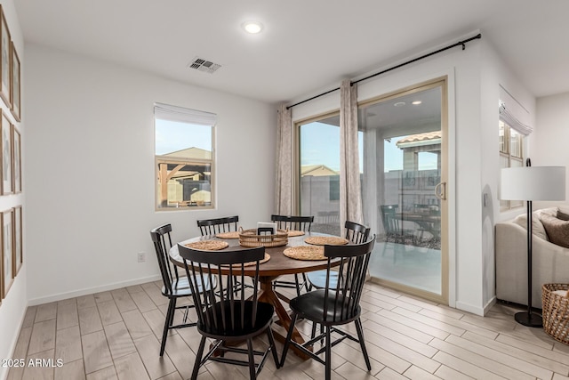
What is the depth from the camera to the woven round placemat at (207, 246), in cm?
228.7
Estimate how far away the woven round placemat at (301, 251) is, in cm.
207.6
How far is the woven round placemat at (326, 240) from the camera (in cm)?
249.8
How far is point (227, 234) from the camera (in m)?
2.73
